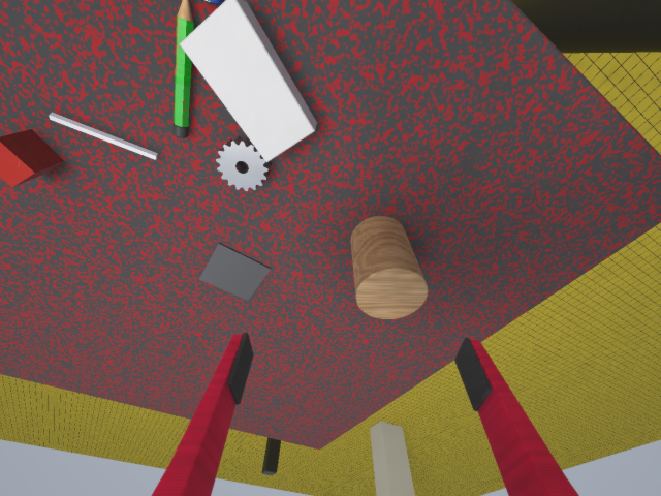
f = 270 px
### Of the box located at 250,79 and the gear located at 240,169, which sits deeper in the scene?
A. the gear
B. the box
A

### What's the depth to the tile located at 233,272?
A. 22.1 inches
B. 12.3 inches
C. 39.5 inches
B

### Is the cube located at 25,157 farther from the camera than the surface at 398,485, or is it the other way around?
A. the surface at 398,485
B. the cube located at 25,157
A

